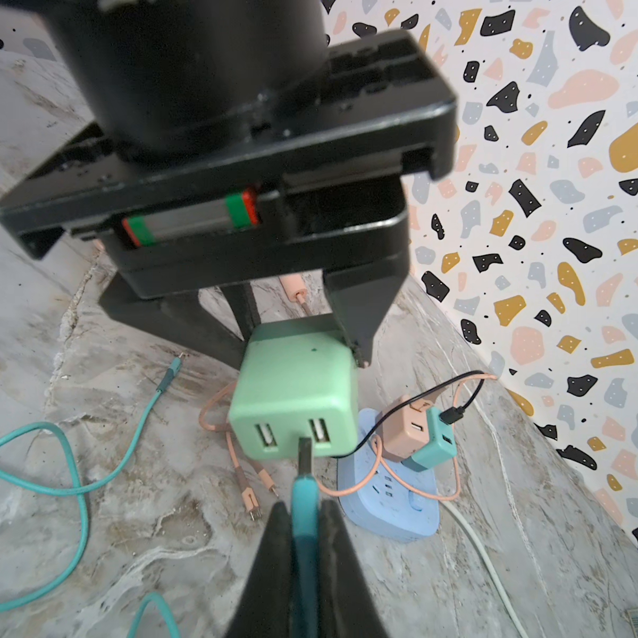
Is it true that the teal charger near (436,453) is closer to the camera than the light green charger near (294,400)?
no
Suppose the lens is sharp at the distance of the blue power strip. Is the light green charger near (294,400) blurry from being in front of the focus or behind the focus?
in front of the focus
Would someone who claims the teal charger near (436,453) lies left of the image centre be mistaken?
yes
